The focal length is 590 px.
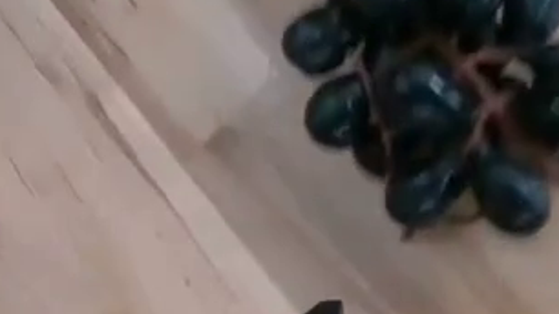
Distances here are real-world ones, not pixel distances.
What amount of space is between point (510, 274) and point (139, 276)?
11.7cm

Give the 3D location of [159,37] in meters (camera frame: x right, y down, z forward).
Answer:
(-0.038, -0.039, 0.214)

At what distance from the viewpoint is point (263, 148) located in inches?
7.58

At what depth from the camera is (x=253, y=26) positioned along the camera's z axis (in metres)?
0.202

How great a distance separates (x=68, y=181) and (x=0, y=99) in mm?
41

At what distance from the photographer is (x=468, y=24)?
0.453 feet

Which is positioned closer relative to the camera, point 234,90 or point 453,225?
point 453,225

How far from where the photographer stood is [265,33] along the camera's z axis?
0.656ft

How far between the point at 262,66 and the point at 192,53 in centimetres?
2.5

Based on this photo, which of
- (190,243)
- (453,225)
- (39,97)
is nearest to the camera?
(453,225)

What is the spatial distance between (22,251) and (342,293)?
0.111 meters

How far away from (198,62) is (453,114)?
0.100 metres

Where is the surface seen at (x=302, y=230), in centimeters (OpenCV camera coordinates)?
(0.7, 2.3, 18.3)

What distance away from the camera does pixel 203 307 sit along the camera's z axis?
190 millimetres

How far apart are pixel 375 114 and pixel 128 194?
9.6cm

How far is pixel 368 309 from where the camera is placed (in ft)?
0.560

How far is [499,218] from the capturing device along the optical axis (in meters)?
0.133

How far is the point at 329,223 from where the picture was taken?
180 millimetres

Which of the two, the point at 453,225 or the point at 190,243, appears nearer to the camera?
the point at 453,225

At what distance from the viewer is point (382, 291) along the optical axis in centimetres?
17.0

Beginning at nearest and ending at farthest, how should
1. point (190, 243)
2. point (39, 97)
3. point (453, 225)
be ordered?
point (453, 225)
point (190, 243)
point (39, 97)

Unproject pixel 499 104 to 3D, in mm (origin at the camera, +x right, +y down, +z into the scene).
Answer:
(53, -13, 139)

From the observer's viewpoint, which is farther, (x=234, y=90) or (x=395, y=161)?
(x=234, y=90)
